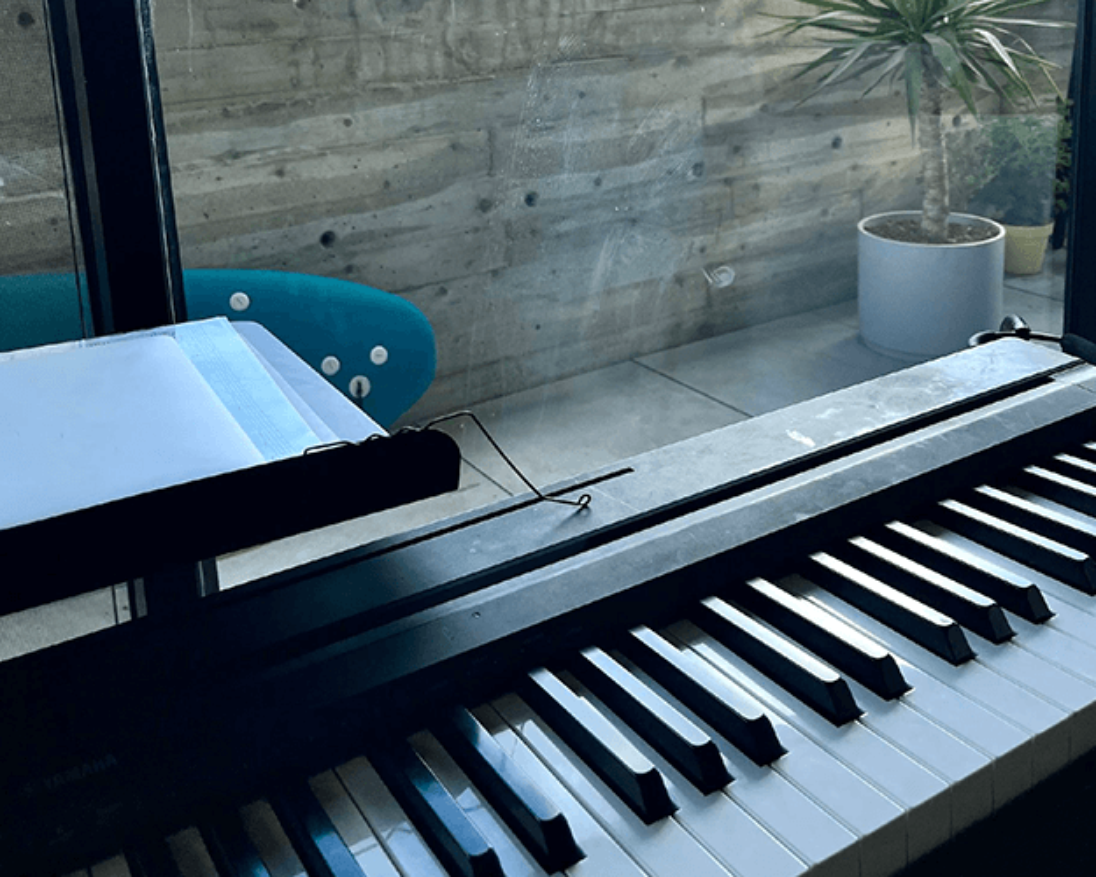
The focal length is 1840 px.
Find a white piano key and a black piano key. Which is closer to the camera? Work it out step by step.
White piano key: pixel (856, 756), depth ≈ 65.0 cm
Black piano key: pixel (967, 569), depth ≈ 73.7 cm
Compare the depths: 65.0 < 73.7
Closer: white piano key
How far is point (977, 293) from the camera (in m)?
0.937
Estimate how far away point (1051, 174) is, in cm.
97.3
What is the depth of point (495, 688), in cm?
68.4
